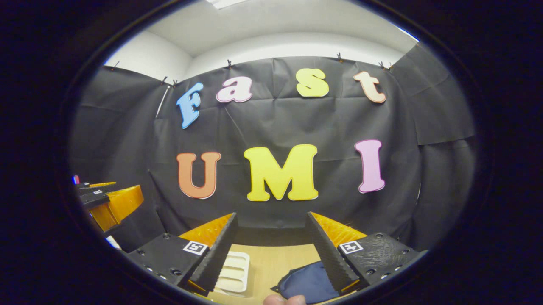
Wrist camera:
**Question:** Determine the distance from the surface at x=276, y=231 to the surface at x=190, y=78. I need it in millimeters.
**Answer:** It comes to 1364 mm.

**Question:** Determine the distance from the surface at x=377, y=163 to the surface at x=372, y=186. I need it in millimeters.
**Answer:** It comes to 132 mm.

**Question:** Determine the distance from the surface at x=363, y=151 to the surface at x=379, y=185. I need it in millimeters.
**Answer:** It comes to 206 mm.

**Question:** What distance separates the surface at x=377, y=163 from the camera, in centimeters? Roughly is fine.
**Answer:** 52 cm from the camera.

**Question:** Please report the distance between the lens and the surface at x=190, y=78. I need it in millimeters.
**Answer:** Looks like 813 mm.

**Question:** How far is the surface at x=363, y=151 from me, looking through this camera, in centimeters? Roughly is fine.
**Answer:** Estimated at 56 cm.

